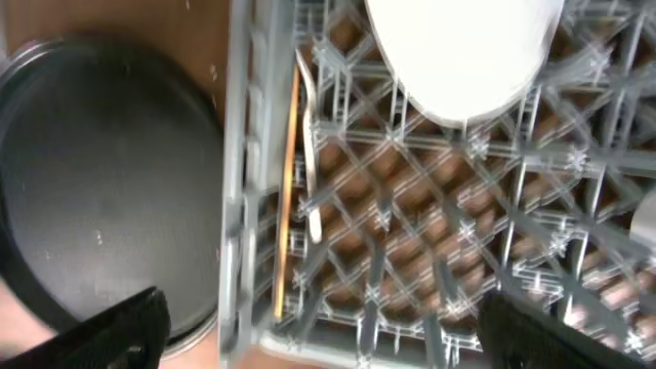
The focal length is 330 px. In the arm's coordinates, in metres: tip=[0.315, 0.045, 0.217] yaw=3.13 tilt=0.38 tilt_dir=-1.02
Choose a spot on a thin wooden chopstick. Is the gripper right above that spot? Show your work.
Thin wooden chopstick: at (288, 172)
Going straight down, the gripper lands at: (376, 196)
Error right in the image: about -0.079 m
Error up in the image: about 0.021 m
Image right, in the arm's axes = (cos(yaw), sin(yaw)) = (cos(3.13), sin(3.13)) = (-1.000, 0.012)
Image up, in the arm's axes = (-sin(yaw), cos(yaw)) = (-0.012, -1.000)
Move = error right * image right + error up * image up = -0.079 * (-1.000, 0.012) + 0.021 * (-0.012, -1.000) = (0.079, -0.022) m
Goal = tip + move = (0.315, 0.045) + (0.079, -0.022) = (0.394, 0.023) m
Distance to move = sqrt(0.079^2 + (-0.022)^2) = 0.082 m
Lined up (within 0.02 m)? 0.082 >= 0.02, so no
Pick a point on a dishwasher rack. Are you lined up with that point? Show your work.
Dishwasher rack: at (510, 226)
Going straight down, the gripper lands at: (376, 196)
Error right in the image: about 0.111 m
Error up in the image: about -0.020 m
Image right, in the arm's axes = (cos(yaw), sin(yaw)) = (cos(3.13), sin(3.13)) = (-1.000, 0.012)
Image up, in the arm's axes = (-sin(yaw), cos(yaw)) = (-0.012, -1.000)
Move = error right * image right + error up * image up = 0.111 * (-1.000, 0.012) + (-0.020) * (-0.012, -1.000) = (-0.111, 0.021) m
Goal = tip + move = (0.315, 0.045) + (-0.111, 0.021) = (0.204, 0.066) m
Distance to move = sqrt((-0.111)^2 + 0.021^2) = 0.113 m
Lined up (within 0.02 m)? 0.113 >= 0.02, so no
